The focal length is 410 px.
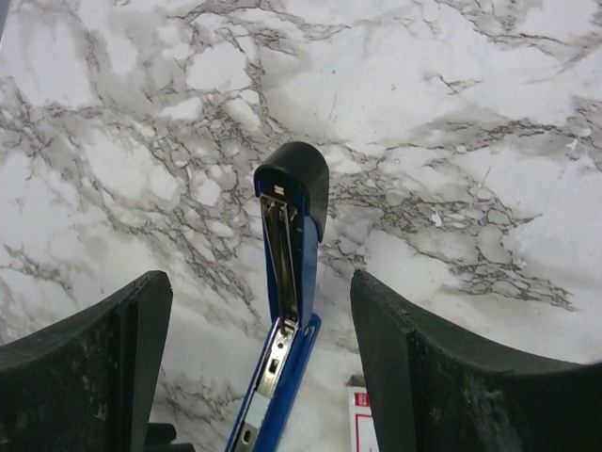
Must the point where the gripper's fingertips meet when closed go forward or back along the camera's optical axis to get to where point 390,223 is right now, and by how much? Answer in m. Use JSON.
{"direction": "forward", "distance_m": 0.131}

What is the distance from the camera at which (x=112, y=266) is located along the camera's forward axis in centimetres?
35.3

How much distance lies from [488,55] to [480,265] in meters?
0.131

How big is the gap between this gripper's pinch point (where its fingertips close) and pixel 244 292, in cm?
17.0

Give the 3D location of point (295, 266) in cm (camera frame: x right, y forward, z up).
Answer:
(-0.3, 21.9, -2.1)

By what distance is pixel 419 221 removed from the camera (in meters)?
0.274

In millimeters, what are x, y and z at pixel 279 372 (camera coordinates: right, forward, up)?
(-15, 275, -99)

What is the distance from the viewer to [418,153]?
274 mm

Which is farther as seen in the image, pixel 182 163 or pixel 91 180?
pixel 91 180

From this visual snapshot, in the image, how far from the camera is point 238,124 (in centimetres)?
31.6

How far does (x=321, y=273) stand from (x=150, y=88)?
0.215 m

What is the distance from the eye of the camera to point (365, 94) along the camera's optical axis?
285mm

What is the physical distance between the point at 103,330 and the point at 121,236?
28.5 centimetres

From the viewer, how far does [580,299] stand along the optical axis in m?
0.246

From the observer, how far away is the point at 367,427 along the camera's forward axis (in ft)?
0.877

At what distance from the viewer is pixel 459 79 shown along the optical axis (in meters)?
0.267

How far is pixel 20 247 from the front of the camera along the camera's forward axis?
39.1 cm

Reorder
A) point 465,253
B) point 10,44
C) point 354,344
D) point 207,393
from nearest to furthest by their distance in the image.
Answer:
1. point 465,253
2. point 354,344
3. point 207,393
4. point 10,44

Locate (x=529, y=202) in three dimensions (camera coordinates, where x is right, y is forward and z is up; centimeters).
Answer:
(13.7, 25.5, 1.4)

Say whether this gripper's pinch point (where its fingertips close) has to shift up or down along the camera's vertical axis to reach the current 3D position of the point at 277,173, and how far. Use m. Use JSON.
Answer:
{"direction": "up", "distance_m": 0.044}

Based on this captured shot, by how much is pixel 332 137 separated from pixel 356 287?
172mm

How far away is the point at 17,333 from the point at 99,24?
0.314m

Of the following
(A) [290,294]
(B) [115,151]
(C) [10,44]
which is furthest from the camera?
(C) [10,44]

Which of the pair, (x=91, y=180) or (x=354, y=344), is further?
(x=91, y=180)

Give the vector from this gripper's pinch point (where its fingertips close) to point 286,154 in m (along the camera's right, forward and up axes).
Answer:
(0.008, 0.046, 0.053)

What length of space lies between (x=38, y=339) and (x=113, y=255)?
29.3 cm

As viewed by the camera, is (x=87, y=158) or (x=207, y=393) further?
(x=87, y=158)
